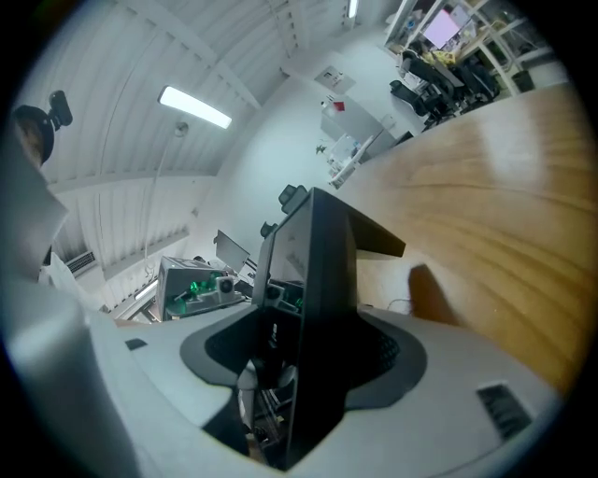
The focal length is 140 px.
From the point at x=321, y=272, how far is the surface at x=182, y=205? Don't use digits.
three hundred thirty-seven centimetres
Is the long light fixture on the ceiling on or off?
It is on.
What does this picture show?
A tilted fisheye view of a bright indoor workspace with a wooden surface, a black and grey device in the foreground, and office chairs and screens in the background.
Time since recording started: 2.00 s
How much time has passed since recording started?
2.00 s
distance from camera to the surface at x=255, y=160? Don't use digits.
two hundred twenty-eight centimetres
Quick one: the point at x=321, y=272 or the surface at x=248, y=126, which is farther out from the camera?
the surface at x=248, y=126
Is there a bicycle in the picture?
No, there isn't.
